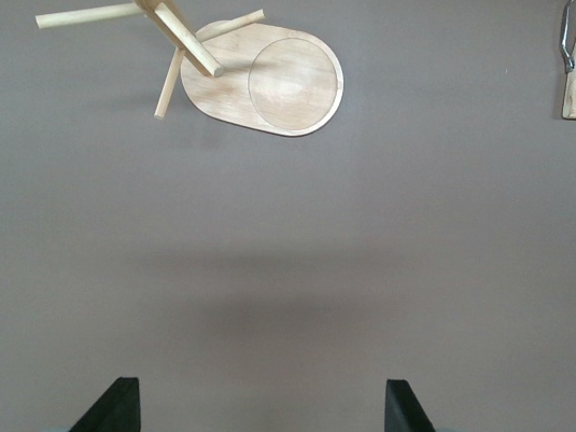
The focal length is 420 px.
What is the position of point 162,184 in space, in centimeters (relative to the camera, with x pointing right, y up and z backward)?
(-17.6, 4.3, -58.7)

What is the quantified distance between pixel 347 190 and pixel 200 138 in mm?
216

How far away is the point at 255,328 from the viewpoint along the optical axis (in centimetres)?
61.4

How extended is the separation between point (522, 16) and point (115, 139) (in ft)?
1.898

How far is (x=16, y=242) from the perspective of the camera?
1.947 ft

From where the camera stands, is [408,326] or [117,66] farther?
[408,326]

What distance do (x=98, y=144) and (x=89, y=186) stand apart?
0.197 feet

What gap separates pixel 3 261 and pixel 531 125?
776mm

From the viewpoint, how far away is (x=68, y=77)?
0.567m

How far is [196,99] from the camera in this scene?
22.39 inches

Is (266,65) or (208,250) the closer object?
(266,65)

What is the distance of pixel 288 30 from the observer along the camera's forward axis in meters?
0.555

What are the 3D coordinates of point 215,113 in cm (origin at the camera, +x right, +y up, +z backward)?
(-9.8, 13.8, -57.1)

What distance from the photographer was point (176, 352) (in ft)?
2.025

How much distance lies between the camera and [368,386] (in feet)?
2.062

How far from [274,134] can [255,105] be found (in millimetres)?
46

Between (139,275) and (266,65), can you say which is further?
(139,275)

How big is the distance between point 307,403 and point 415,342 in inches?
7.46

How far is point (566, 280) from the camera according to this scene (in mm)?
614

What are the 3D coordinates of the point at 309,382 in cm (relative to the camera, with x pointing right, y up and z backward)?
(3.3, -25.4, -62.6)

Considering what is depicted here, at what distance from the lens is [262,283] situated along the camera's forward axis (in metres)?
0.606
